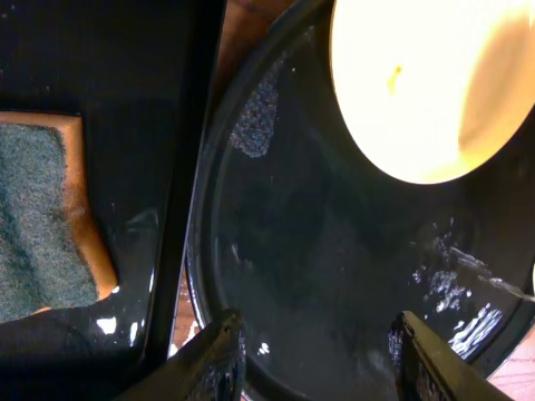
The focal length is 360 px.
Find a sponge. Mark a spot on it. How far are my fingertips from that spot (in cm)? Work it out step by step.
Where the fingertips would meet: pixel (314, 329), depth: about 9.5 cm
Sponge: pixel (39, 267), depth: about 15.9 cm
Forward = object depth - fingertip depth = 15.9 - 9.5 = 6.4 cm
Right of the fingertips: about -12.3 cm
Down from the fingertips: about -0.4 cm
Distance = sqrt(forward^2 + right^2 + down^2) = sqrt(6.4^2 + (-12.3)^2 + (-0.4)^2) = 13.9 cm
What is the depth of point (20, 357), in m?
0.187
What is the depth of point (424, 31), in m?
0.241
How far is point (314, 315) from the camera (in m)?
0.262
